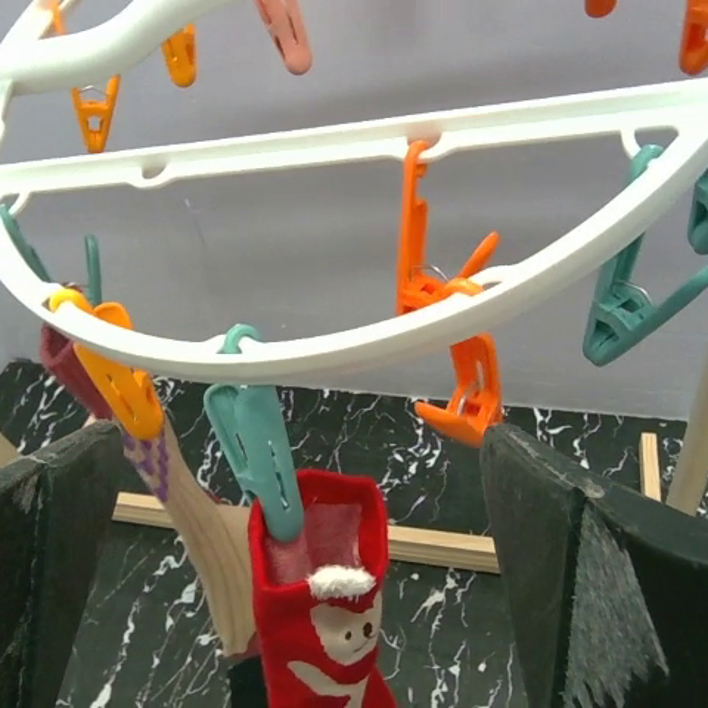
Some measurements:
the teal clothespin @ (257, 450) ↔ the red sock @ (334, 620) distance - 0.065 m
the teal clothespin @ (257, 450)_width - 0.021 m
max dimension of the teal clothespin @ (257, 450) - 0.057 m
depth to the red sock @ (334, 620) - 0.219 m
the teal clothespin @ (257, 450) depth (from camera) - 0.212 m
